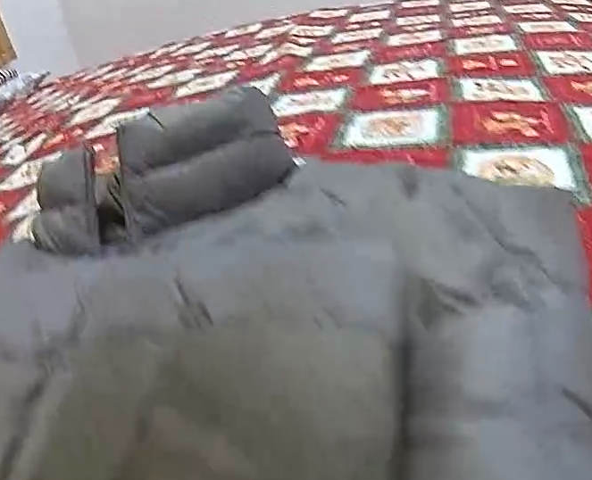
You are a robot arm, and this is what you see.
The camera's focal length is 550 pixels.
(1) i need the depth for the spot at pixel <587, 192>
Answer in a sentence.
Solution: It's 12.1 inches away.
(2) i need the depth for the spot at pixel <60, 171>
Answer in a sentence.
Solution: It's 14.0 inches away.
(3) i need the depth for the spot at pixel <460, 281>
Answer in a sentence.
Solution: It's 7.6 inches away.
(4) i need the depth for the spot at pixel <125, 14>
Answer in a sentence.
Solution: It's 86.6 inches away.
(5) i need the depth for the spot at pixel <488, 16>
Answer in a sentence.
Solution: It's 32.2 inches away.
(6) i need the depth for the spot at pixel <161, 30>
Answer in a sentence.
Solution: It's 87.2 inches away.
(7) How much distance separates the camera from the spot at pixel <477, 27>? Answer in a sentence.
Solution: I'd estimate 29.0 inches.
